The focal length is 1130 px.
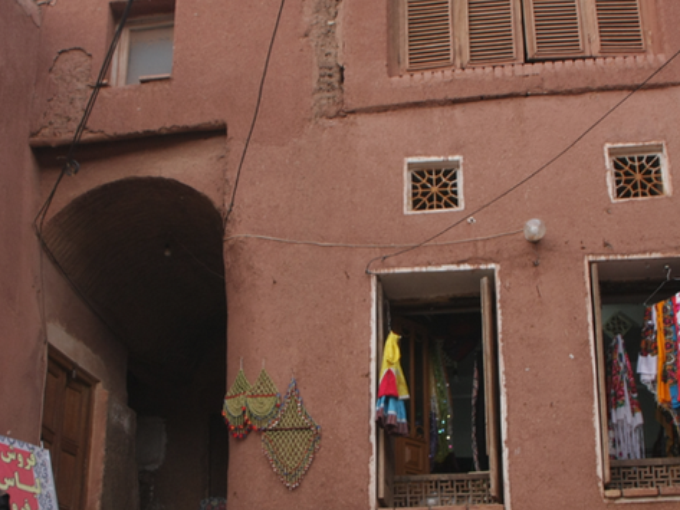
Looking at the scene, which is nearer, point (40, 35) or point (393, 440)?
point (393, 440)

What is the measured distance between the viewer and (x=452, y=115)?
9552mm

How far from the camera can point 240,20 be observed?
33.6 ft

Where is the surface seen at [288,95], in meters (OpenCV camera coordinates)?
(-0.45, -1.38, 9.87)

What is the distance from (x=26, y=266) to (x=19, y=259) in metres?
0.15

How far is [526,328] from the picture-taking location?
8685 mm

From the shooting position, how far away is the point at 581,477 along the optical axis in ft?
26.8

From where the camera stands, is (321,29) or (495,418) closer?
(495,418)

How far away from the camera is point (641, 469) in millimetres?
8389

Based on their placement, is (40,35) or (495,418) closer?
(495,418)

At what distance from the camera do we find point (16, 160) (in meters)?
9.69

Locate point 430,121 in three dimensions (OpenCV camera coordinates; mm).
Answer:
(767, -1128, 9561)

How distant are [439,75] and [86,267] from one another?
12.3 feet

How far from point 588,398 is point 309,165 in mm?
3037

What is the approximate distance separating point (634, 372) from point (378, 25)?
3.76 m

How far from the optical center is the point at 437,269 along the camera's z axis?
9014 mm

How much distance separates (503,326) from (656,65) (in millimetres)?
2640

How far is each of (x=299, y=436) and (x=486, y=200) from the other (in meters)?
2.43

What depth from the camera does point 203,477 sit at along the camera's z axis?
12.5 m

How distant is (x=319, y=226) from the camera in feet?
30.6

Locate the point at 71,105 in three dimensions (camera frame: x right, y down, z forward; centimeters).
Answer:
(-241, -134, 1021)
